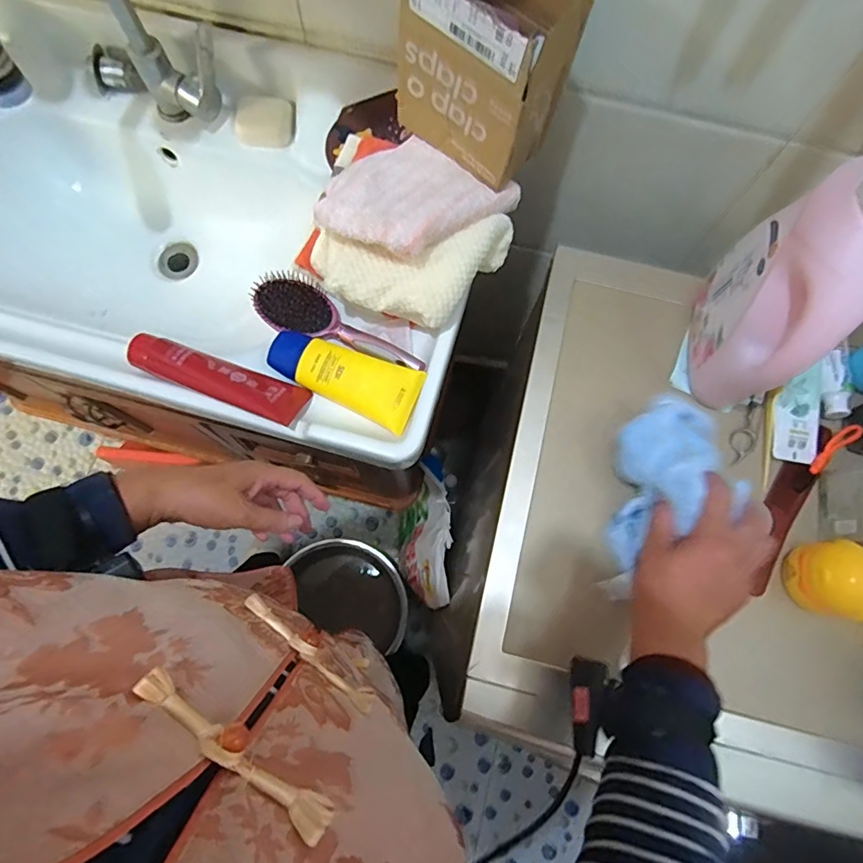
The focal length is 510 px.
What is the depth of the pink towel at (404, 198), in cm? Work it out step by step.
Edges: (314, 221), (520, 188)
True size ≈ 22.4 cm
Size in pixels = √((520 − 314)² + (221 − 188)²) = 209 px
Depth = focal length × true size ÷ size in pixels = 510 × 22.4 ÷ 209 = 54.7 cm
